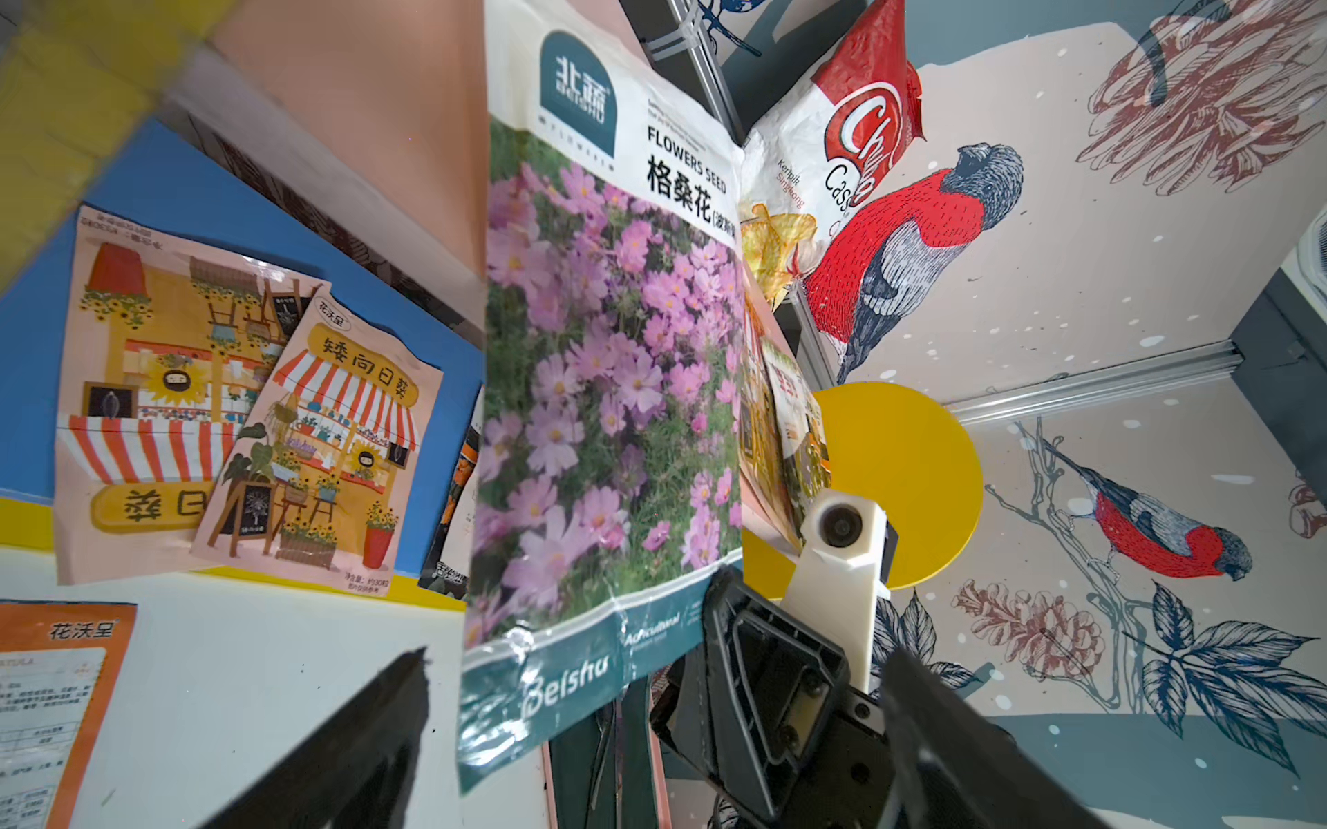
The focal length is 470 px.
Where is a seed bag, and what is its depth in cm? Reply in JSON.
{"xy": [605, 510], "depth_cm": 12.0}
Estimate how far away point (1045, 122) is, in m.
0.429
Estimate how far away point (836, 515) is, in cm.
23.8
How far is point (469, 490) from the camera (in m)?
0.393
